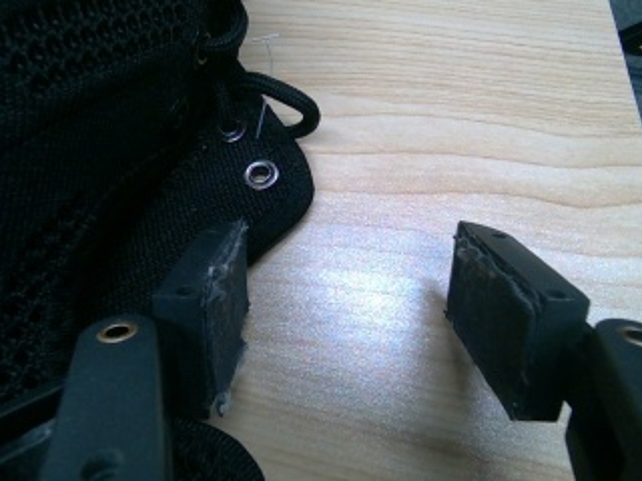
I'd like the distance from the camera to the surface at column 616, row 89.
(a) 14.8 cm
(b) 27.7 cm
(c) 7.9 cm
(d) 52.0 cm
a
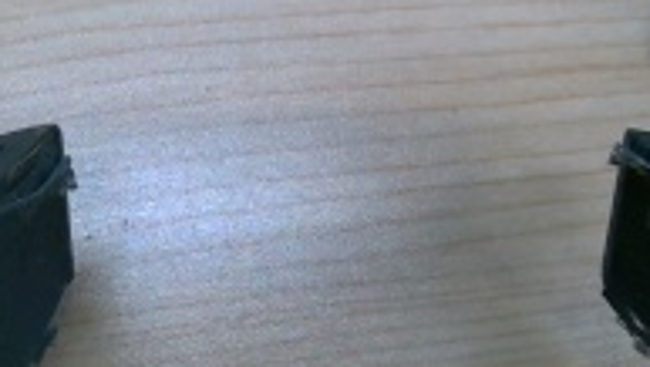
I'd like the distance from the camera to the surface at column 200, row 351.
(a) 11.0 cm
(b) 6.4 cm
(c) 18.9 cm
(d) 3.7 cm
a
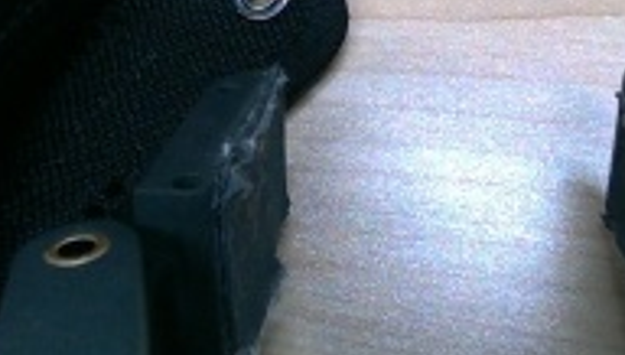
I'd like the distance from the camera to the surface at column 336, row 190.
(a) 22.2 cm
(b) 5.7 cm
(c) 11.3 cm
c
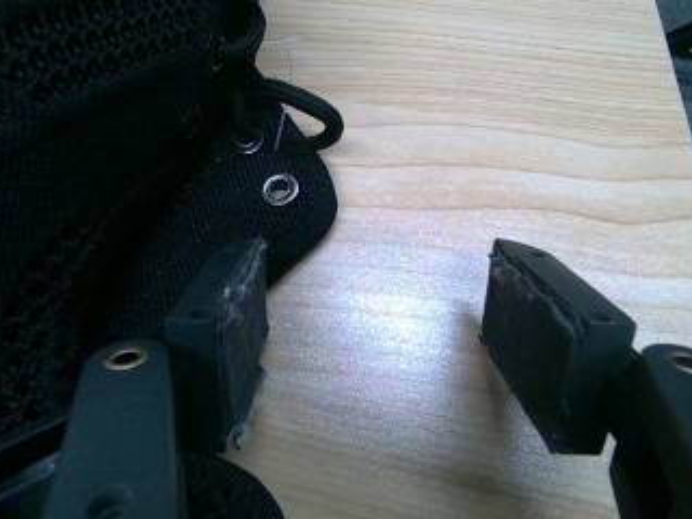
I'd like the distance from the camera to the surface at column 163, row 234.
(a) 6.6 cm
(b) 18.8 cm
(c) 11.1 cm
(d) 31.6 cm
c
